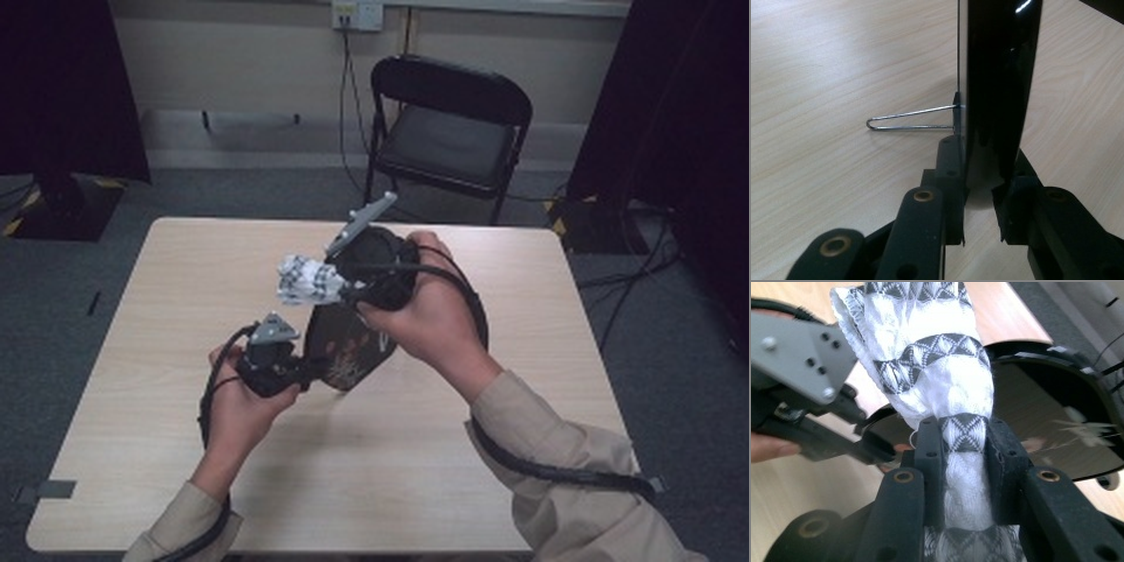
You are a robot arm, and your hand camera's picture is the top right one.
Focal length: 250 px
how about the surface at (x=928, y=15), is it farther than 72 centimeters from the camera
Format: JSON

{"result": false}

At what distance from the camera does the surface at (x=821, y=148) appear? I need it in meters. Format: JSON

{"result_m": 0.190}

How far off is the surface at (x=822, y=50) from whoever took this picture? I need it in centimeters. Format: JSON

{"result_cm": 25.3}

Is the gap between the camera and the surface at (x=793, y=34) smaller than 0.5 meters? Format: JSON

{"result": true}

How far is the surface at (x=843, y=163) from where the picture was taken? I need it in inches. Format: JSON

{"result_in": 7.3}

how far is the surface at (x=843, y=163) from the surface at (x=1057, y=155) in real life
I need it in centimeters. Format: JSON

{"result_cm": 17.6}

